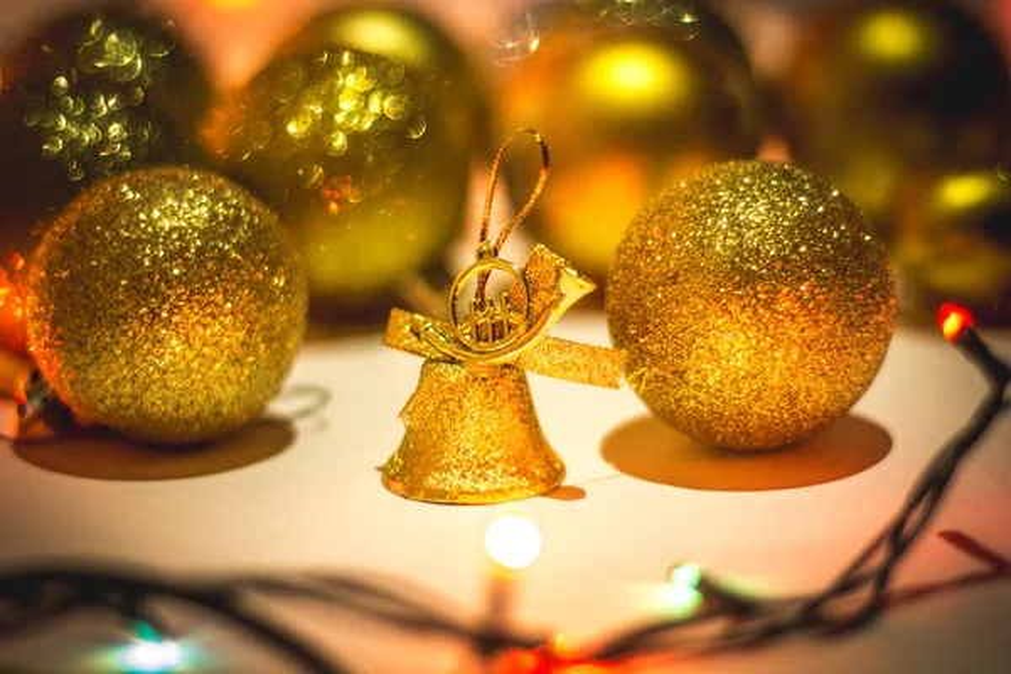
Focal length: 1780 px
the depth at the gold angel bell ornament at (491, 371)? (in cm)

36.9 centimeters

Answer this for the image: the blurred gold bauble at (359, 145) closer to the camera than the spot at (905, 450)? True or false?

false

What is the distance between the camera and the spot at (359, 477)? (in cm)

38.7 centimeters

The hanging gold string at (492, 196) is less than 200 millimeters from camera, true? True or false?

false

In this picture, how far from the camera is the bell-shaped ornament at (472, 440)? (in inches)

14.5 inches

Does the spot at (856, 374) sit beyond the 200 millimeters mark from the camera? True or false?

true

